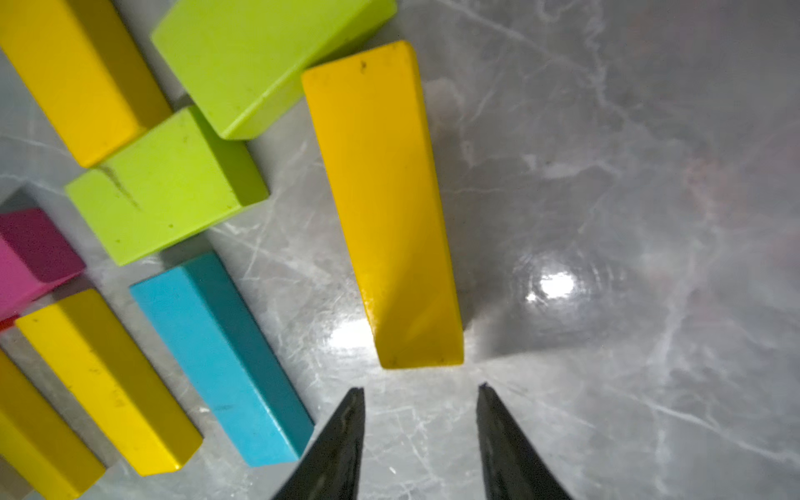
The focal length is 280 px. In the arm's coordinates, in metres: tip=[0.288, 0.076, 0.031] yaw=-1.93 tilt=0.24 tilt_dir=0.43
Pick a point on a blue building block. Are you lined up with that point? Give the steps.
Blue building block: at (190, 301)
Spot straight below the gripper: (419, 363)
Offset right in the picture ≈ -0.083 m
Offset up in the picture ≈ 0.028 m
Picture right, in the arm's axes = (cos(yaw), sin(yaw)) = (cos(-1.93), sin(-1.93)) = (-0.352, -0.936)
Picture up, in the arm's axes = (-sin(yaw), cos(yaw)) = (0.936, -0.352)
Move = offset right * picture right + offset up * picture up = -0.083 * (-0.352, -0.936) + 0.028 * (0.936, -0.352) = (0.055, 0.068) m
Target = tip + move = (0.288, 0.076) + (0.055, 0.068) = (0.343, 0.144) m
Length of the move = sqrt(0.055^2 + 0.068^2) = 0.087 m
Lined up (within 0.02 m)? 0.087 >= 0.02, so no
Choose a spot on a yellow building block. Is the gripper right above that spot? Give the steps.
Yellow building block: at (76, 66)
Spot straight below the gripper: (419, 363)
Offset right in the picture ≈ -0.099 m
Offset up in the picture ≈ 0.098 m
Picture right, in the arm's axes = (cos(yaw), sin(yaw)) = (cos(-1.93), sin(-1.93)) = (-0.352, -0.936)
Picture up, in the arm's axes = (-sin(yaw), cos(yaw)) = (0.936, -0.352)
Move = offset right * picture right + offset up * picture up = -0.099 * (-0.352, -0.936) + 0.098 * (0.936, -0.352) = (0.127, 0.058) m
Target = tip + move = (0.288, 0.076) + (0.127, 0.058) = (0.415, 0.134) m
Length of the move = sqrt(0.127^2 + 0.058^2) = 0.140 m
Lined up (within 0.02 m)? 0.140 >= 0.02, so no
